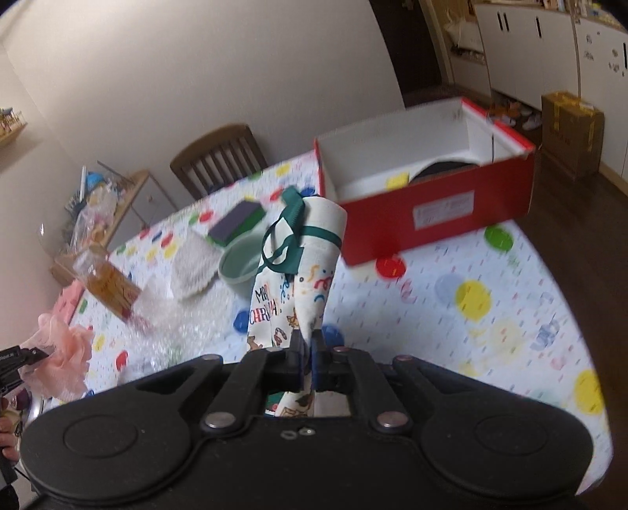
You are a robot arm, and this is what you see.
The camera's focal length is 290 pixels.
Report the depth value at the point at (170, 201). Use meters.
Its depth is about 1.381 meters.

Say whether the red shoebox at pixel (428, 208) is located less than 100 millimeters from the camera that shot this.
Nope.

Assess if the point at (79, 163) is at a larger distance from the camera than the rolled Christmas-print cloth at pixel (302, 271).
Yep.

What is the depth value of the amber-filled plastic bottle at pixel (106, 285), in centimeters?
Around 39.0 centimeters.

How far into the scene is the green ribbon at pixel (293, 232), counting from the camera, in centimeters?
The green ribbon at pixel (293, 232) sits about 15.0 centimeters away.

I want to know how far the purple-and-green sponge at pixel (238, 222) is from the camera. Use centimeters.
Depth: 53.1 centimeters.

